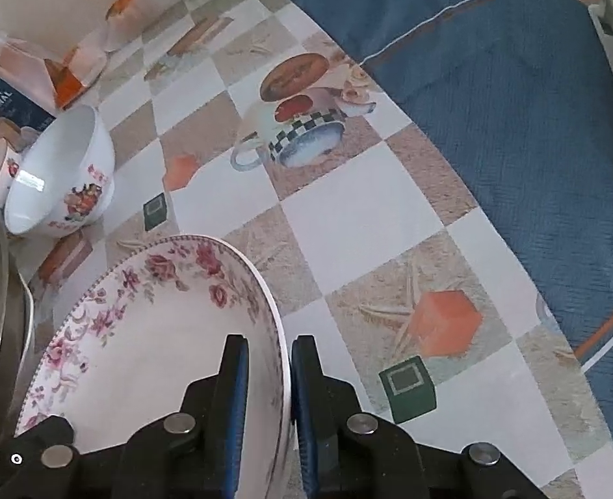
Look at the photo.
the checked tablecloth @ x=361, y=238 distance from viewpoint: 193 millimetres
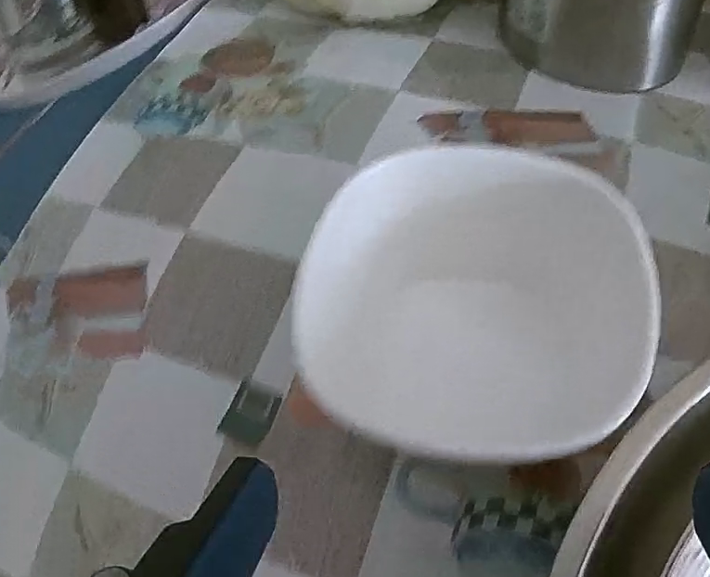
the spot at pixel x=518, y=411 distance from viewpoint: 203 millimetres
